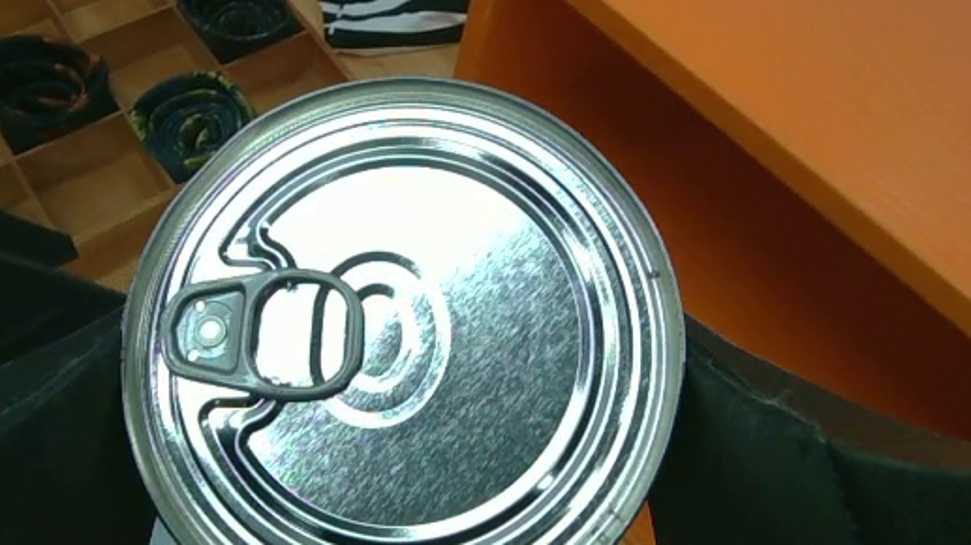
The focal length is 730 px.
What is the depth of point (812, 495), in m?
0.071
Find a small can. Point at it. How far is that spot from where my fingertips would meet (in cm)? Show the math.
Where the fingertips would meet: pixel (407, 305), depth ≈ 14.9 cm
Small can: pixel (404, 316), depth ≈ 11.3 cm
Forward = object depth - fingertip depth = 11.3 - 14.9 = -3.6 cm
Right of the fingertips ≈ 0.1 cm
Down from the fingertips ≈ -0.3 cm
Total distance = √(forward² + right² + down²) = √((-3.6)² + 0.1² + (-0.3)²) = 3.6 cm
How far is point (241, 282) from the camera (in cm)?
11.3
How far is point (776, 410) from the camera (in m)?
0.083
